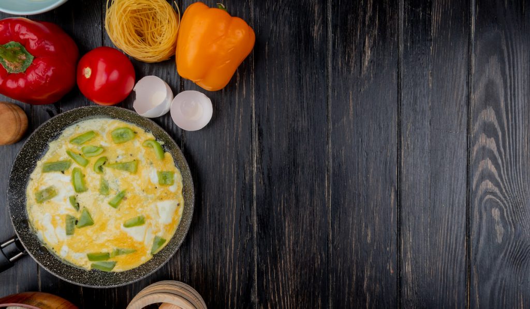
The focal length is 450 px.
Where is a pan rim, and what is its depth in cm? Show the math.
Location: (90, 272)
Endpoints: (18, 150), (185, 237)
Apparent span = sqrt((185 - 18)^2 + (237 - 150)^2) = 188 px
Physical span: about 20.4 cm
Depth = focal length * physical span / apparent span = 450 * 20.4 / 188 = 48.8 cm
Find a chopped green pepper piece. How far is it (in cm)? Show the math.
Location: (125, 166)
Endpoints: (105, 165), (137, 166)
Apparent span = sqrt((137 - 105)^2 + (166 - 165)^2) = 32 px
Physical span: about 3.4 cm
Depth = focal length * physical span / apparent span = 450 * 3.4 / 32 = 47.8 cm
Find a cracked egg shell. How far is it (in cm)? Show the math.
Location: (152, 97)
Endpoints: (152, 75), (152, 117)
Apparent span = 117 - 75 = 42 px
Physical span: about 4.7 cm
Depth = focal length * physical span / apparent span = 450 * 4.7 / 42 = 50.4 cm
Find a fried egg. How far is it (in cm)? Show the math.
Location: (101, 195)
Endpoints: (28, 185), (182, 208)
Apparent span = sqrt((182 - 28)^2 + (208 - 185)^2) = 156 px
Physical span: about 17.0 cm
Depth = focal length * physical span / apparent span = 450 * 17.0 / 156 = 49.0 cm
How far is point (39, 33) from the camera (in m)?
0.45
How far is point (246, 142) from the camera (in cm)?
52.2
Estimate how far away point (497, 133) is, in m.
0.53
